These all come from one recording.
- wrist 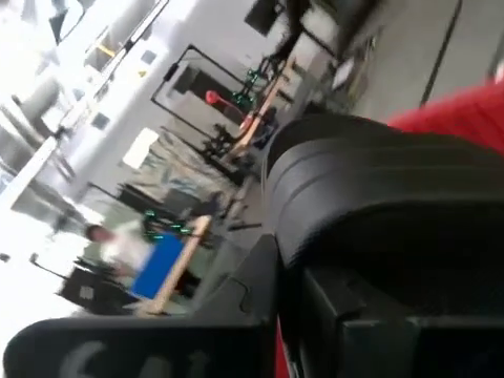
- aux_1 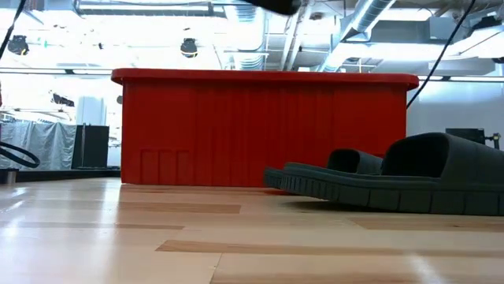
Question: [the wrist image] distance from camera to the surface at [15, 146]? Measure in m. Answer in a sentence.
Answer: Seen from the camera, the surface at [15, 146] lies at a depth of 3.81 m.

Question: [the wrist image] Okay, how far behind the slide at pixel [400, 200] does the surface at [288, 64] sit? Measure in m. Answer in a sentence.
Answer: Compared with the slide at pixel [400, 200], the surface at [288, 64] is farther from the lens by 3.60 m.

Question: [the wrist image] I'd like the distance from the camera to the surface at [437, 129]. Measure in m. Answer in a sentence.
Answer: In camera coordinates, the surface at [437, 129] has a depth of 0.43 m.

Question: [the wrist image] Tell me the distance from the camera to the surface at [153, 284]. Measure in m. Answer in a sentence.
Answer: Measured from the camera, the surface at [153, 284] is 2.76 m away.

